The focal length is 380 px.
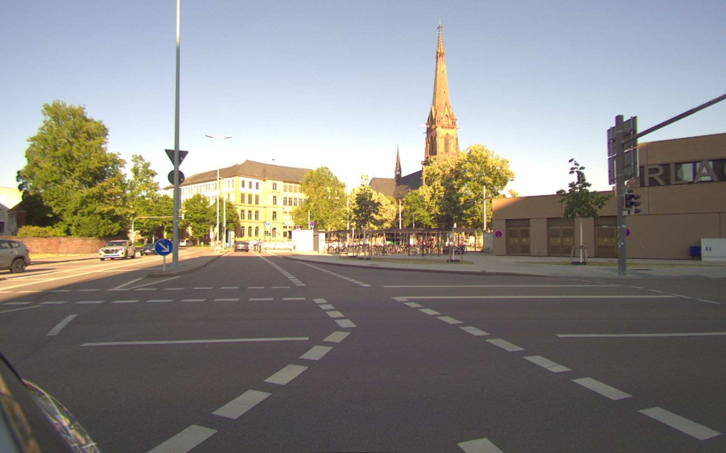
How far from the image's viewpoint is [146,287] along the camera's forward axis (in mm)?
10739

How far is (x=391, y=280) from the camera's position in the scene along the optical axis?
42.4 feet

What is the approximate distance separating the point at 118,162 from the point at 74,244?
17.3 metres

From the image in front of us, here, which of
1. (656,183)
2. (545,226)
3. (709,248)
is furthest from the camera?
(545,226)

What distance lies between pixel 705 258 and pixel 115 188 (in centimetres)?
6742

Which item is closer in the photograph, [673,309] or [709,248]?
[673,309]

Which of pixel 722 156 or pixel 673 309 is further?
pixel 722 156

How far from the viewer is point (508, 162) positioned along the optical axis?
7573 cm

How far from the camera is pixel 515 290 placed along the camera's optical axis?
9849 millimetres

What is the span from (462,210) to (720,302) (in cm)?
1723

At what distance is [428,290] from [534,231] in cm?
2202

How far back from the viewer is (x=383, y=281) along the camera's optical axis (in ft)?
41.3

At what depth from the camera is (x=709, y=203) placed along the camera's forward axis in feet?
74.8

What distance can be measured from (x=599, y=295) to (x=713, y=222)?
20660mm

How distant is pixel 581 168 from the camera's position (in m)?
20.5

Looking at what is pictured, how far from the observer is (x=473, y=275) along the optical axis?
15048 mm

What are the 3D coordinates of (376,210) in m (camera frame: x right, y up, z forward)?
(1.35, 1.06, 26.89)

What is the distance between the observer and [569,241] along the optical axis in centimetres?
2756

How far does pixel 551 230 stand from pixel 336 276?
2097 cm

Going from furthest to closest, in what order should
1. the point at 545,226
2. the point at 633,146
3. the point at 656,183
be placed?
the point at 545,226, the point at 656,183, the point at 633,146

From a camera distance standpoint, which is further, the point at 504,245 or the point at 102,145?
the point at 102,145

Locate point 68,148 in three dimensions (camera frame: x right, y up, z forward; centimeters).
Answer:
(-4527, 1179, 5915)

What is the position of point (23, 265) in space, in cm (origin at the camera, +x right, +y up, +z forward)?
(-1566, -185, 1770)
